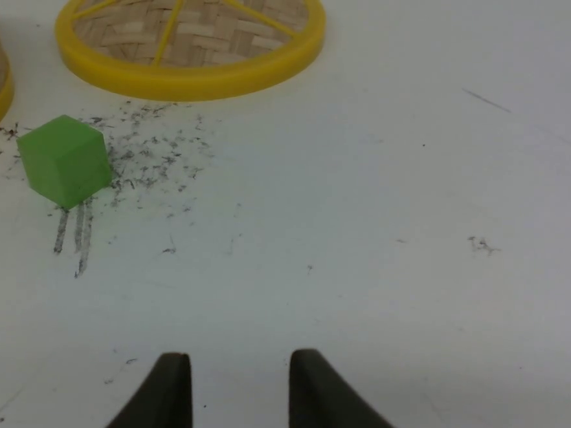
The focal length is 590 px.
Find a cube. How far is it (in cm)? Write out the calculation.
Location: (65, 159)
Opposite edges: (47, 123), (86, 199)
Size in pixels = sqrt((86 - 47)^2 + (199 - 123)^2) = 85 px
Physical size: about 4.8 cm
Distance = focal length * physical size / size in pixels = 590 * 4.8 / 85 = 33.3 cm
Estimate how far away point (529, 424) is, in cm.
22.9
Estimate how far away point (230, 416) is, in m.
0.236
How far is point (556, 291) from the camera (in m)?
0.277
